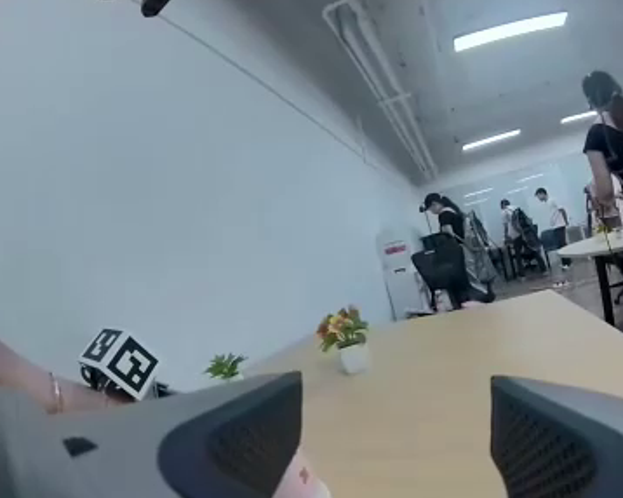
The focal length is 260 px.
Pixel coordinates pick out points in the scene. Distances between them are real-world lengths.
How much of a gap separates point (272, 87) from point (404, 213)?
2882mm

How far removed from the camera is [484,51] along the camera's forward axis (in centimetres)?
262.8

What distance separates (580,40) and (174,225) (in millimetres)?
5323

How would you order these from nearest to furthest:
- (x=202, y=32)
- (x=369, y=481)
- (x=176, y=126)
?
(x=369, y=481)
(x=176, y=126)
(x=202, y=32)

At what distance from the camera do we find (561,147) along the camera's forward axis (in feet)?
10.671

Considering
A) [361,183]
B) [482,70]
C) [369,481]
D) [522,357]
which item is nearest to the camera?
[369,481]

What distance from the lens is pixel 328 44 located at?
2.662 meters

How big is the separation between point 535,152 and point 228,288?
547.9 centimetres

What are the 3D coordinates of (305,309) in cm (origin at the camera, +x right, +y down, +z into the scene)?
(-3.6, 29.9, 131.7)

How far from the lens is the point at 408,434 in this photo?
0.291 meters

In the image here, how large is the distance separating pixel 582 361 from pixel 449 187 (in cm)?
493.9

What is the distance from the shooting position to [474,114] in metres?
4.080

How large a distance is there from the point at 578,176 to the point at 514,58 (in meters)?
2.456

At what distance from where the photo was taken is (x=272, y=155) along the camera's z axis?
143.1 cm

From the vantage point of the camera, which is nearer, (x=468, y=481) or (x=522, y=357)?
(x=468, y=481)

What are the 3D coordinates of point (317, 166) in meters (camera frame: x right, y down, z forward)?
(0.029, -0.589, 1.847)

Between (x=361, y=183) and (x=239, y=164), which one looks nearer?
(x=239, y=164)

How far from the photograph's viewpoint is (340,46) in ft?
8.454

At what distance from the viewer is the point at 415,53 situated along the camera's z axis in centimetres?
285.2

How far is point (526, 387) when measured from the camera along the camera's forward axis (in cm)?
5.8

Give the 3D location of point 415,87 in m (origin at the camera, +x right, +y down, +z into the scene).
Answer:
(1.514, -2.608, 3.536)

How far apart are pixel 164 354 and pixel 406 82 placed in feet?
14.228

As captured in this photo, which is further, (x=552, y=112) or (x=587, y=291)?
(x=552, y=112)
